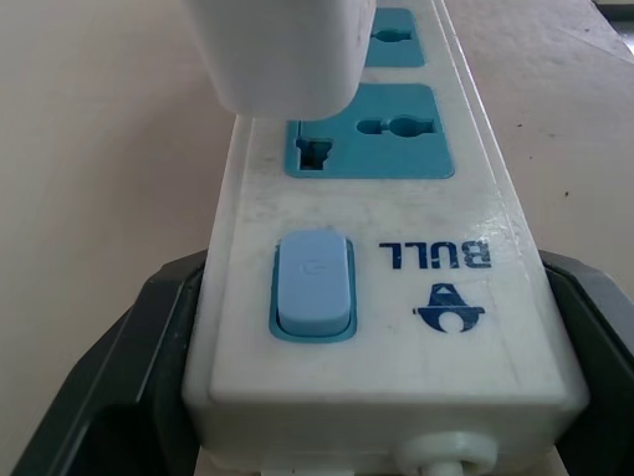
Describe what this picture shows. A white power strip with coloured socket panels and a switch lies on a pale surface between the dark fingers of a gripper, with a white object plugged in or held above it.
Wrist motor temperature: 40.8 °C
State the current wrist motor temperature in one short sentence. The wrist motor temperature is 40.8 °C.
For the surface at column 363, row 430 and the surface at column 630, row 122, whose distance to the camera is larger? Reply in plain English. The surface at column 630, row 122 is the farther one.
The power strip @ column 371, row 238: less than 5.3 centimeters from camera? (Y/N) N
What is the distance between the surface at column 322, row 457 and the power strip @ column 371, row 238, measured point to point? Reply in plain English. They're about 3.6 centimeters apart.
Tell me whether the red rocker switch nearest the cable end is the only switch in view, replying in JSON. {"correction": "The switch is light blue, not red.", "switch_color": "light blue", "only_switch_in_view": true}
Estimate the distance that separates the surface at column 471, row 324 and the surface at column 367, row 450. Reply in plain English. 2.5 centimeters
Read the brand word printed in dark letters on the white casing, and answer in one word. BULL
